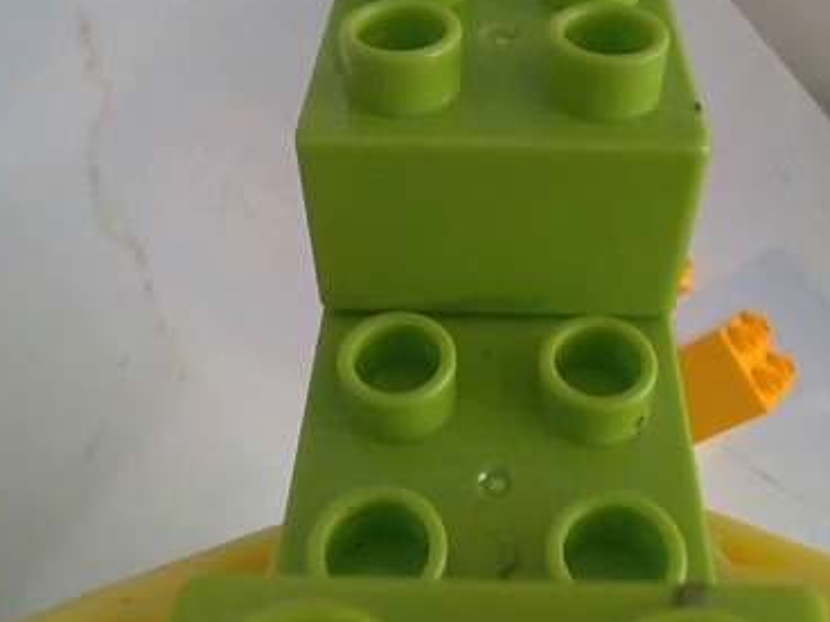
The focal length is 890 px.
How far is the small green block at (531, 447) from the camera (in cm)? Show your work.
True span ~ 3.5 cm
Endpoints: (300, 443), (690, 450)
Apparent span = sqrt((690 - 300)**2 + (450 - 443)**2) = 390 px
Distance from the camera = focal length * true span / apparent span = 890 * 3.5 / 390 = 8.0 cm
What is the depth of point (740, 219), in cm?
46.3
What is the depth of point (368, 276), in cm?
8.9
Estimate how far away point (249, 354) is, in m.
0.206
